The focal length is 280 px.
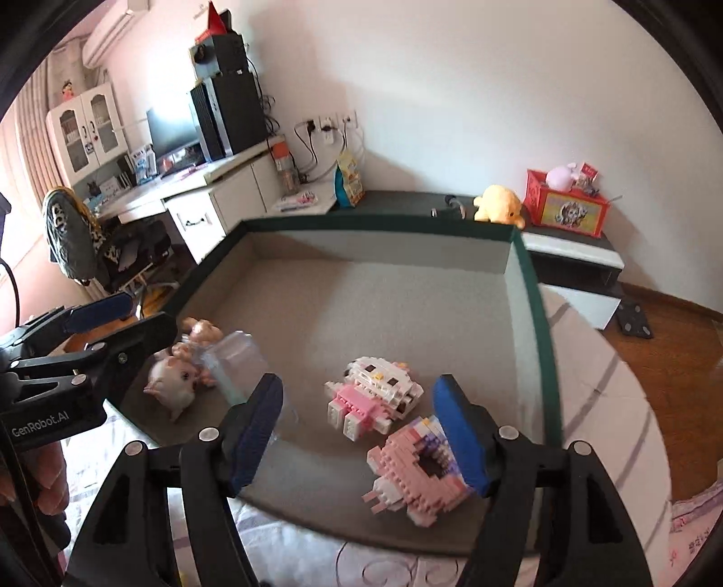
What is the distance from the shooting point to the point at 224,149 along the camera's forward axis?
0.899m

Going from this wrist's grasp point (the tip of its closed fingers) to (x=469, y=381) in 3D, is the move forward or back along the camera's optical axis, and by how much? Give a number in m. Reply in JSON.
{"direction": "forward", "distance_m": 0.042}

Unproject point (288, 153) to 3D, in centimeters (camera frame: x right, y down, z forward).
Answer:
(-30.4, -70.7, 109.9)

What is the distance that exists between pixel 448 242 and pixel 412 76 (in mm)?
1026

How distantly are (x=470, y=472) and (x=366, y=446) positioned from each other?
93mm

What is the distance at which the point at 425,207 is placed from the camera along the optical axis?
1.022 meters

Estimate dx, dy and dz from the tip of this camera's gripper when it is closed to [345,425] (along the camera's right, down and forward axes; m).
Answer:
(-0.007, 0.029, 0.020)

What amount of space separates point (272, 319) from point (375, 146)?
1.105 m

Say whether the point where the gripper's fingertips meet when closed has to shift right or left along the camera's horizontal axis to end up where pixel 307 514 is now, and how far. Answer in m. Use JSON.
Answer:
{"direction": "left", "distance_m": 0.029}

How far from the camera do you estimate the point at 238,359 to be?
145 millimetres

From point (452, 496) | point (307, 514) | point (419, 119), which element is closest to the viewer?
point (452, 496)

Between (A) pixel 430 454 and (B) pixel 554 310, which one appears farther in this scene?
(B) pixel 554 310

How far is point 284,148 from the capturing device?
3.530 feet

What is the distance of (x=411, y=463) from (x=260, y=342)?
0.154 meters

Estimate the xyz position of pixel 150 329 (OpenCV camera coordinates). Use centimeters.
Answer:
(-10.3, 1.0, 11.2)

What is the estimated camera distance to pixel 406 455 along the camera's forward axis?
0.120 m

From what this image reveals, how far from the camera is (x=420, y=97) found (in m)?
0.849

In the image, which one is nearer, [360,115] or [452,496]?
[452,496]

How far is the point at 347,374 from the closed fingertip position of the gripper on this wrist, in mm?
52

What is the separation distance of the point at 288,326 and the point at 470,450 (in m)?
0.184

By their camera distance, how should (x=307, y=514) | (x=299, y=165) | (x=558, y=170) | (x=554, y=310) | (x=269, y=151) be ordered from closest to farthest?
(x=307, y=514)
(x=554, y=310)
(x=558, y=170)
(x=269, y=151)
(x=299, y=165)

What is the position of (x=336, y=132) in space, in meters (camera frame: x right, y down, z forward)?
(-0.086, -0.771, 1.041)

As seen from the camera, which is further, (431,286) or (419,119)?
(419,119)

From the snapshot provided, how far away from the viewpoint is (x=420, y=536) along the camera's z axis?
10.8cm

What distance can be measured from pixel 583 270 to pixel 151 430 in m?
1.235

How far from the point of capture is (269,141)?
41.20 inches

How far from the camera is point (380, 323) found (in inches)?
8.62
